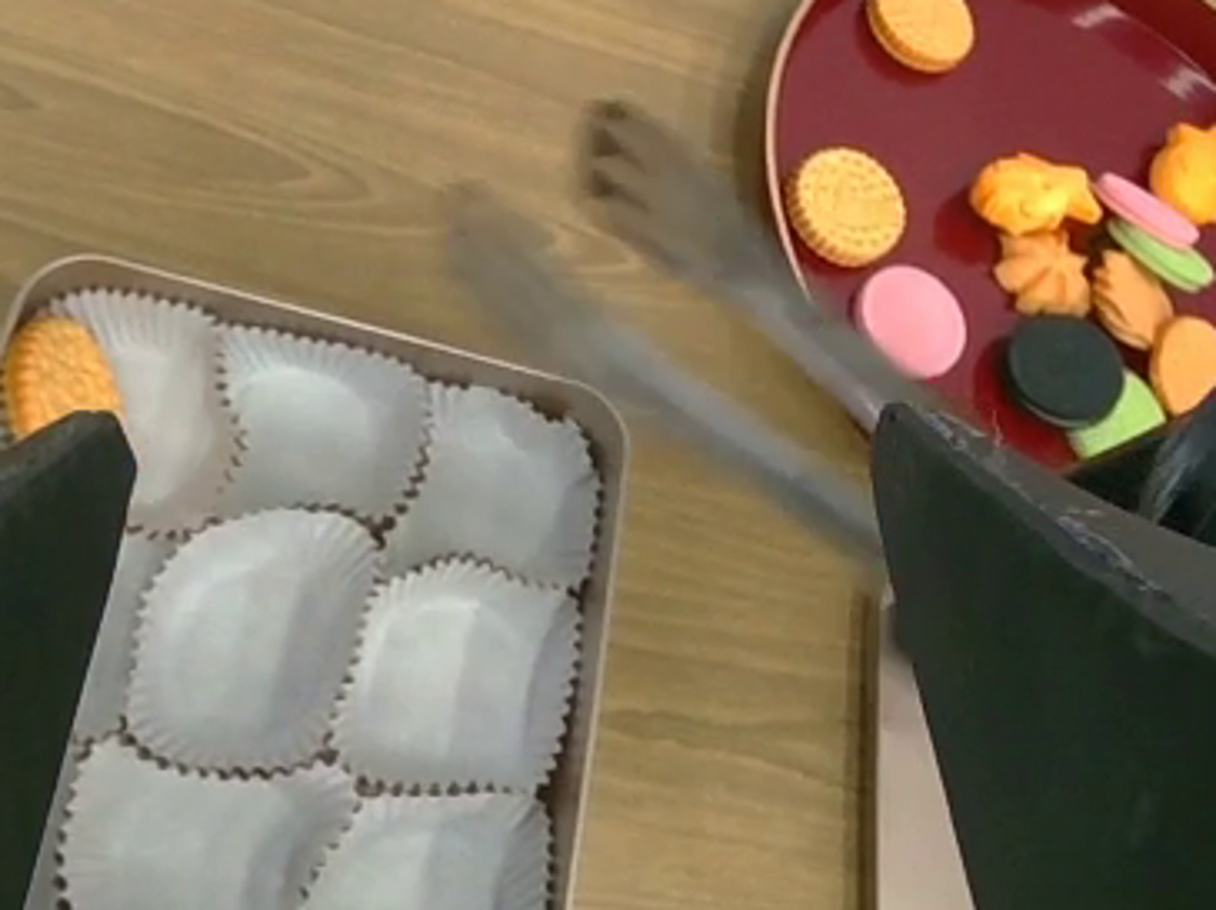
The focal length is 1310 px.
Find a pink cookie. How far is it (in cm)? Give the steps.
Position in the image: (911, 311)
Opposite edges: (872, 277), (954, 359)
Size in pixels = √((954 − 872)² + (359 − 277)²) = 116 px
True size ≈ 4.4 cm
Distance = focal length × true size / size in pixels = 1310 × 4.4 / 116 = 49.7 cm
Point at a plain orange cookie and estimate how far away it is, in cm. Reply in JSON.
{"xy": [1191, 361], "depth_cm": 50.9}
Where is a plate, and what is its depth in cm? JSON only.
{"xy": [1094, 51], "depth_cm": 58.8}
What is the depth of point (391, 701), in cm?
36.6
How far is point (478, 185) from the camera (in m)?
0.473
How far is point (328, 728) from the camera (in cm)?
35.7
